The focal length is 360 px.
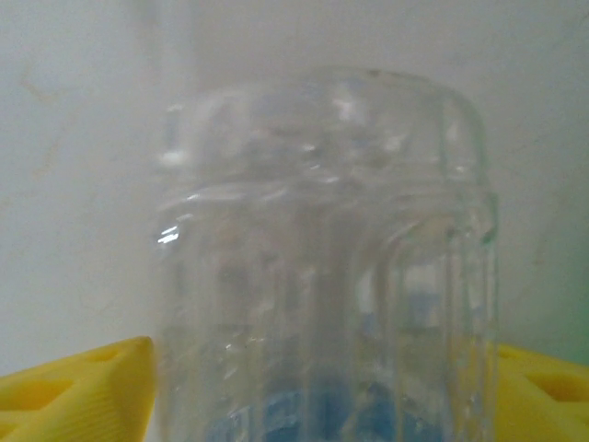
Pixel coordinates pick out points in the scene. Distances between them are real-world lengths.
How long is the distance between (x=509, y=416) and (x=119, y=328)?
0.106 meters

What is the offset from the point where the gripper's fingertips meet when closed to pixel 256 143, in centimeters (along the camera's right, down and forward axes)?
(-1.3, -5.7, 1.0)

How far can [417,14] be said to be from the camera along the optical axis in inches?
3.84

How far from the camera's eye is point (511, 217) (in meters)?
0.099

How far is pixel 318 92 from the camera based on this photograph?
4.03 inches

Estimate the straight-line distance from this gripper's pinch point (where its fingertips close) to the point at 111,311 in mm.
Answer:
63

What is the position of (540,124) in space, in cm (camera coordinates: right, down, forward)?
(6.6, -2.6, 9.6)

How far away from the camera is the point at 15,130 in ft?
0.368

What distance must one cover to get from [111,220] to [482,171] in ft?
0.359

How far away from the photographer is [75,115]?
0.110 metres

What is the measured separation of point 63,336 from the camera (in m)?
0.115

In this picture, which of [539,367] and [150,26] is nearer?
[539,367]

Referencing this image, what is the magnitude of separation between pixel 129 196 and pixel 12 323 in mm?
59

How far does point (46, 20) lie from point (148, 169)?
0.181 feet

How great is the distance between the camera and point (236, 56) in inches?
4.07

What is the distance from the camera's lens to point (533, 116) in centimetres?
9.6

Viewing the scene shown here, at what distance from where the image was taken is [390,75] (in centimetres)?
10.0

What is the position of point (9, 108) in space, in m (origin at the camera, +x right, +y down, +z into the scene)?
(-0.089, -0.035, 0.112)

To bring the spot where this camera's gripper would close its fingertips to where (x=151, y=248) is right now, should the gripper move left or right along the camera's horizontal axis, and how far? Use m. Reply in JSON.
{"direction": "left", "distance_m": 0.045}

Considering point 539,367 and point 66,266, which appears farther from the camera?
point 66,266

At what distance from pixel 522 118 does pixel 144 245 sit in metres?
0.114

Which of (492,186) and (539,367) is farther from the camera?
(492,186)

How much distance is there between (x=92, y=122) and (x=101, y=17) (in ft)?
0.102

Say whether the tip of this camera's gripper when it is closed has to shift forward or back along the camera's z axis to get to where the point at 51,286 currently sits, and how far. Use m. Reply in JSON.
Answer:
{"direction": "forward", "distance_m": 0.021}

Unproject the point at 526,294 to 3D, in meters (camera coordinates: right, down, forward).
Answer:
(0.065, 0.020, 0.100)
